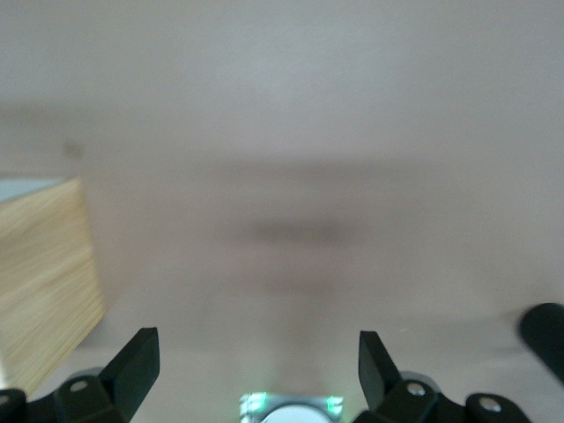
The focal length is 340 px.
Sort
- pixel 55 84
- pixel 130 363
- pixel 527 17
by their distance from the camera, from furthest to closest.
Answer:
pixel 55 84
pixel 527 17
pixel 130 363

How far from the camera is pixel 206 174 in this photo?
1.708ft

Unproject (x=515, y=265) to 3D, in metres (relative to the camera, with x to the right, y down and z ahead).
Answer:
(0.371, 0.085, 0.542)

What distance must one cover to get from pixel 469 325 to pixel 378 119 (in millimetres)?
387

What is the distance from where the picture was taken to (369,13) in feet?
1.452

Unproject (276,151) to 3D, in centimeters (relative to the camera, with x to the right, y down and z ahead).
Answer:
(-1.2, -9.1, 50.4)

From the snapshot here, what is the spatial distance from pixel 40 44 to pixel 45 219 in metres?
0.246

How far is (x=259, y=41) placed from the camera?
459 millimetres

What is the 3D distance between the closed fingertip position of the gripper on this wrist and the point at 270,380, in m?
0.541

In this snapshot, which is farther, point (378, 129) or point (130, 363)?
point (378, 129)

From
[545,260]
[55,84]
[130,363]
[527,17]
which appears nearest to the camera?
[130,363]

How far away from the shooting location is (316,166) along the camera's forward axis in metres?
0.509

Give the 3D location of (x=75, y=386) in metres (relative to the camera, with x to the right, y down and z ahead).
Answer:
(-0.068, 0.057, 0.111)

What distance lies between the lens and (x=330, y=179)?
51.4 cm

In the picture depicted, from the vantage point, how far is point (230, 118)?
493mm

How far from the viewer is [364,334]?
5.65 inches

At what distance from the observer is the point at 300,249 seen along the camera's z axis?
0.551m

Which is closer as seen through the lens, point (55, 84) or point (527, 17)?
point (527, 17)

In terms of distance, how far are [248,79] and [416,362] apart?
21.88 inches

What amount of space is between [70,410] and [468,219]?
0.550 meters

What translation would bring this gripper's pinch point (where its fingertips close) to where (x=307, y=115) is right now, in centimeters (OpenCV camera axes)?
(4.5, -19.9, 32.2)

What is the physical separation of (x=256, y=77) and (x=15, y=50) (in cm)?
34.4

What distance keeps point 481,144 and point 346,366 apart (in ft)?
1.432

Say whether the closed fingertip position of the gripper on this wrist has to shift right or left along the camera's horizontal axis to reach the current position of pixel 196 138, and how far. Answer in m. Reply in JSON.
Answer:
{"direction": "left", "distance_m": 0.120}

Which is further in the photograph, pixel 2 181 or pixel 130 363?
pixel 2 181

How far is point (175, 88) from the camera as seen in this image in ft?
1.586

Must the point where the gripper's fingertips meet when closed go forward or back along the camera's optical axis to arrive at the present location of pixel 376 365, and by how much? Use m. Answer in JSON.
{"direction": "back", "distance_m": 0.044}
